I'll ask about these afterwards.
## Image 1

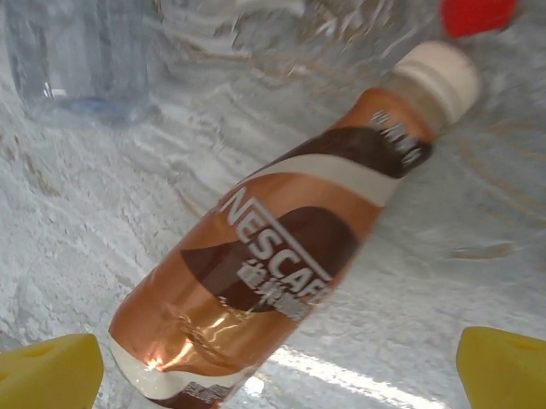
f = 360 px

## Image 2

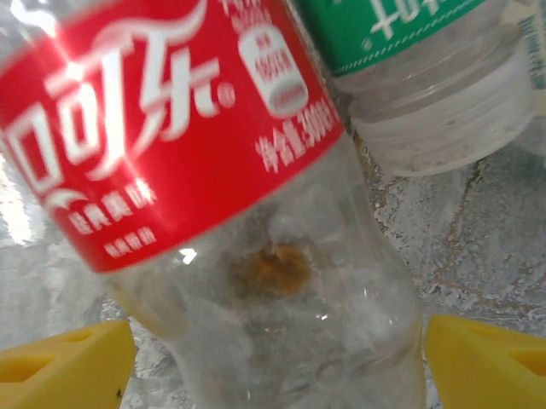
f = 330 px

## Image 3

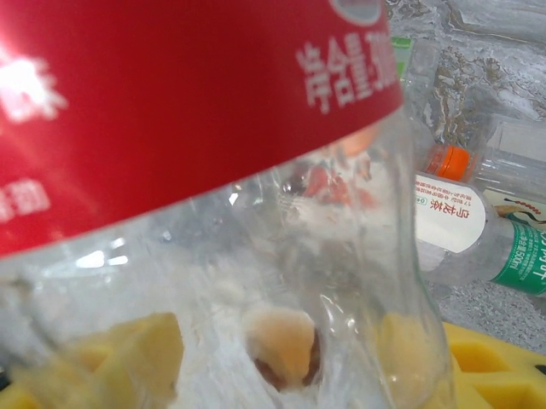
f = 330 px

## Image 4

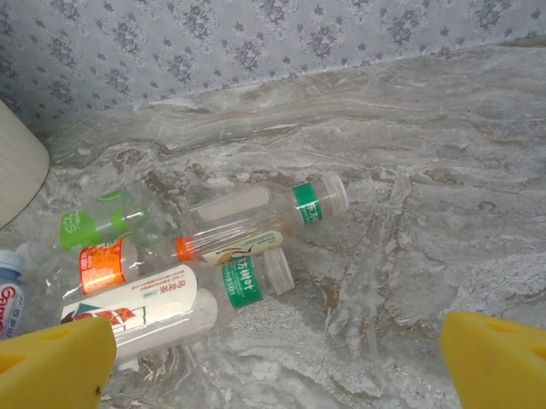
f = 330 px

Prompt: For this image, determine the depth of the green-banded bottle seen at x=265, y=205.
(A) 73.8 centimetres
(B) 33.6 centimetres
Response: B

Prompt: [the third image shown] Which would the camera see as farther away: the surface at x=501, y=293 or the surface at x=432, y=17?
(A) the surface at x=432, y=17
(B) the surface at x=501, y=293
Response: A

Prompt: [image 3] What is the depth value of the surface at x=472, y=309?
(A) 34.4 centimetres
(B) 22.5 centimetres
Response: B

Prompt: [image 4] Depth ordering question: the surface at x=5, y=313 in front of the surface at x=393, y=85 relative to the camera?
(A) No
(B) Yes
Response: B

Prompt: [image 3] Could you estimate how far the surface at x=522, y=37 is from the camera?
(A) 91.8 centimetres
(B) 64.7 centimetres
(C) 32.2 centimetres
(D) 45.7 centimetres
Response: C

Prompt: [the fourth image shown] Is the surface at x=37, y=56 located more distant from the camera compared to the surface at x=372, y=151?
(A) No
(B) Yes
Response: B

